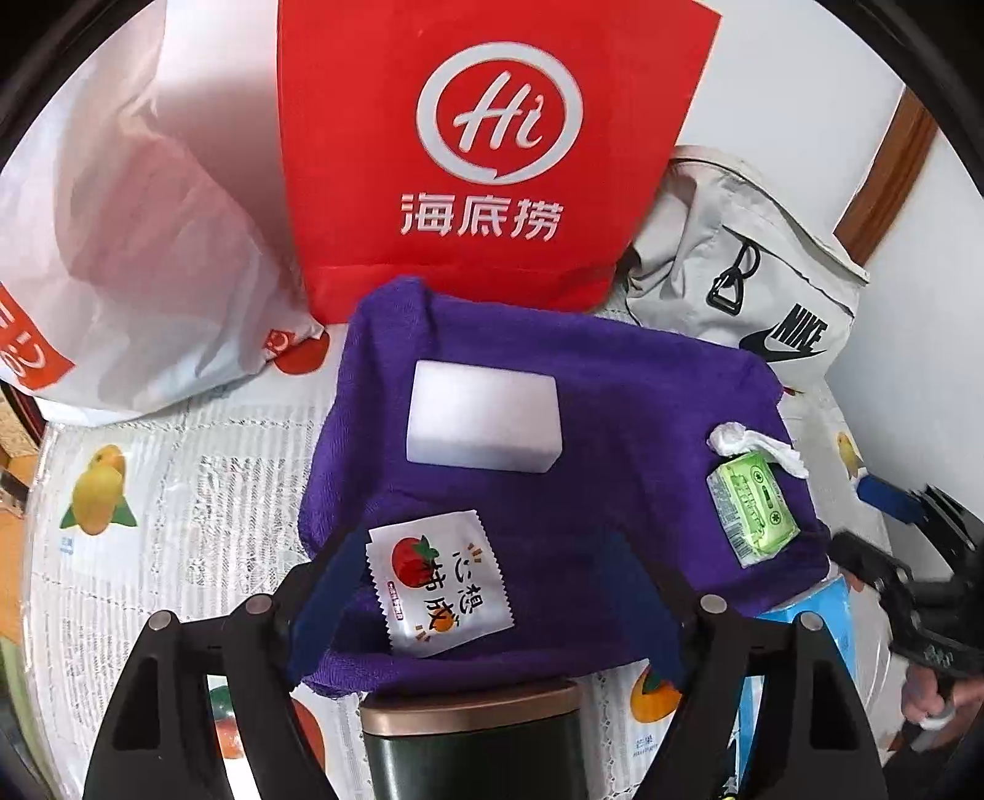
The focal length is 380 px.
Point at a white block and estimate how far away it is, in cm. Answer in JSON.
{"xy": [480, 418], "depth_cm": 19.2}
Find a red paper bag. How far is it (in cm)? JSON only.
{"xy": [486, 151], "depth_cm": 15.9}
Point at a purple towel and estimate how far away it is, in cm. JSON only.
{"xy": [644, 398], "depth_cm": 26.2}
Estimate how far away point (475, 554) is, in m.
0.17
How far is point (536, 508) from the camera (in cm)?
20.4
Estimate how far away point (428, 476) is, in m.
0.20
